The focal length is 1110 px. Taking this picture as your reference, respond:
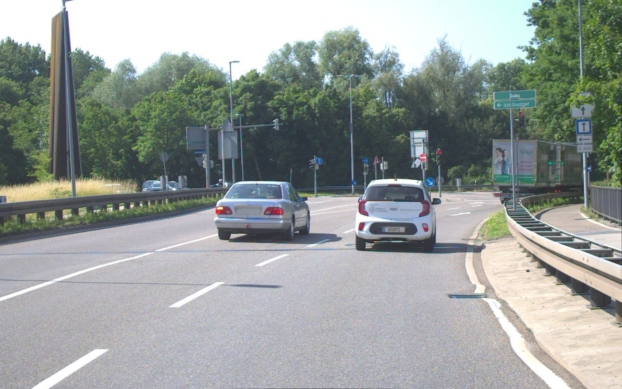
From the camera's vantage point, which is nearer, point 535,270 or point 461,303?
point 461,303

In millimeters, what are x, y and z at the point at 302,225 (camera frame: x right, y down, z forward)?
(-151, 812, 26301)

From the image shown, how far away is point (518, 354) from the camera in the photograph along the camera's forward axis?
9.44 meters

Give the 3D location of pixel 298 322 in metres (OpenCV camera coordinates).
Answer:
(-0.11, 1.35, 11.51)

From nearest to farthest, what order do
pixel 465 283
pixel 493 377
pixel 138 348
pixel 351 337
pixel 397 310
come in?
pixel 493 377 < pixel 138 348 < pixel 351 337 < pixel 397 310 < pixel 465 283

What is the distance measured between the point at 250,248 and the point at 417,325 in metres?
12.0

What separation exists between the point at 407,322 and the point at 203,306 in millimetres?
2464

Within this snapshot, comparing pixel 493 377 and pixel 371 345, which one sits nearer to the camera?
pixel 493 377

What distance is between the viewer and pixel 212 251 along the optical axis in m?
22.0

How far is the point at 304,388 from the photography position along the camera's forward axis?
7.97 metres

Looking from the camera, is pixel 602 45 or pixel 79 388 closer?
pixel 79 388

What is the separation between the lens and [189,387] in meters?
8.00

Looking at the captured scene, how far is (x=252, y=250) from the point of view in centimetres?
2238

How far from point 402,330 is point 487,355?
155 centimetres

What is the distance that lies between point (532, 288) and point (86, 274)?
660cm

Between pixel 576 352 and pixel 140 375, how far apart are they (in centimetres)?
362

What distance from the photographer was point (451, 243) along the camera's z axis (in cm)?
2560

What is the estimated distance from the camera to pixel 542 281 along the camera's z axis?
587 inches

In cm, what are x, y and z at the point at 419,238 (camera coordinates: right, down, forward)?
(218, 94, 2199)

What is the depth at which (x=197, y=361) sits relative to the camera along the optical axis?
901cm

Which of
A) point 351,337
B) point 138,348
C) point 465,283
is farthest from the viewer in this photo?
point 465,283

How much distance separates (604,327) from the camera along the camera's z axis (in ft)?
33.6

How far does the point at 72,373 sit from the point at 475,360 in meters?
3.29
